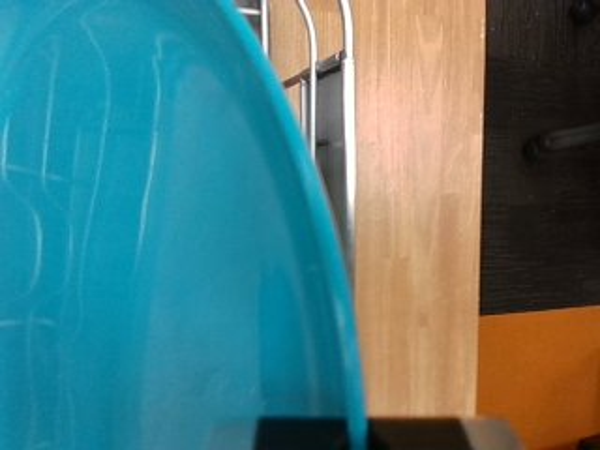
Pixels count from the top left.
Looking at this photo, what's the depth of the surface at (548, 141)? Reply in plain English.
1.32 m from the camera.
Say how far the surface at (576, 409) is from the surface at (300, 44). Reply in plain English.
~1.49 m
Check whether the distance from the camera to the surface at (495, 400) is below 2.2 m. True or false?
true
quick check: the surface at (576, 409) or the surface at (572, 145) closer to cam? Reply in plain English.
The surface at (572, 145), I think.
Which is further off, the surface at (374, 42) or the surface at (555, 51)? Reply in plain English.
It would be the surface at (555, 51).
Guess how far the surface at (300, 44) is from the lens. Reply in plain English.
It's 0.38 m away.
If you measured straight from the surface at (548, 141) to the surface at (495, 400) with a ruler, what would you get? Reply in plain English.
It's about 0.64 m.
